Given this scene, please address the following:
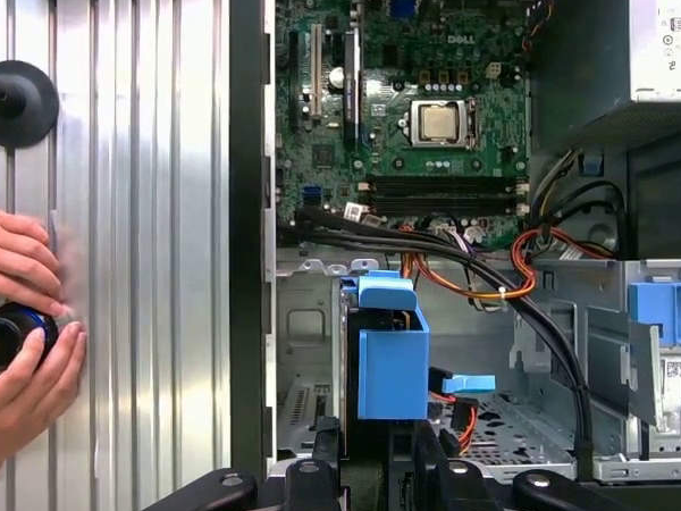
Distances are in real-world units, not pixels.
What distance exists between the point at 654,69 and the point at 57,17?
0.516 metres

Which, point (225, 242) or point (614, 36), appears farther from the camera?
point (225, 242)

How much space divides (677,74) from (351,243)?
248mm

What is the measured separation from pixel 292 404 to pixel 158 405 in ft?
0.509

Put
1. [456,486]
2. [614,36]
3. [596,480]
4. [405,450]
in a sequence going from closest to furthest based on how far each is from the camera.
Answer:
[456,486] → [405,450] → [596,480] → [614,36]

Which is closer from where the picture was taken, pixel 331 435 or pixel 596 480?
pixel 331 435

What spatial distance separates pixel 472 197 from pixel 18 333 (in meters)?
0.423

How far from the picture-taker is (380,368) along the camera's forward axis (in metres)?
0.124

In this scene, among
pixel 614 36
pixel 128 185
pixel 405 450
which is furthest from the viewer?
pixel 128 185

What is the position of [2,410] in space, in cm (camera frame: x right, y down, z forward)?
(-28.2, 12.9, 37.6)

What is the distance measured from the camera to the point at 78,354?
42.4cm

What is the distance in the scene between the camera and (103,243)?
17.27 inches

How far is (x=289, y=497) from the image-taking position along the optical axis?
9.4 cm

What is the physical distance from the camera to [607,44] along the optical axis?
0.312 meters

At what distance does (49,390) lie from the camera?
0.399m

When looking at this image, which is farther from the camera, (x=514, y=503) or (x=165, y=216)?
(x=165, y=216)

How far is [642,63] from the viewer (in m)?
0.288

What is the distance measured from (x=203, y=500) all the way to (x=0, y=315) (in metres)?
0.408

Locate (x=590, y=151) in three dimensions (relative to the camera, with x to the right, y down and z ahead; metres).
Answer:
(0.238, -0.099, 0.419)

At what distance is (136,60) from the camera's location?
0.440 metres

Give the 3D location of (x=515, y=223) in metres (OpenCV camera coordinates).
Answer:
(0.168, -0.031, 0.426)

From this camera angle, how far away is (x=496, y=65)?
417 millimetres

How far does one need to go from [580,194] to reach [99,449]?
51.8 cm
